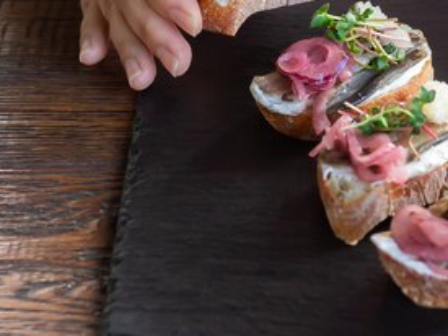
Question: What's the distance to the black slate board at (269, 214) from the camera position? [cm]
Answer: roughly 85.4 centimetres

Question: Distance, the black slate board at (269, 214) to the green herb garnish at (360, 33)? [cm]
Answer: roughly 10.2 centimetres

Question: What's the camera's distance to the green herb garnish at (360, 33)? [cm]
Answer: roughly 90.8 centimetres

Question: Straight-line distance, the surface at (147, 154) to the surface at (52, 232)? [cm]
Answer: roughly 6.1 centimetres

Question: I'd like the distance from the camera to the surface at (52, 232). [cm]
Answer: roughly 85.3 centimetres

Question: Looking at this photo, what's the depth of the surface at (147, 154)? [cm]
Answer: roughly 89.1 centimetres

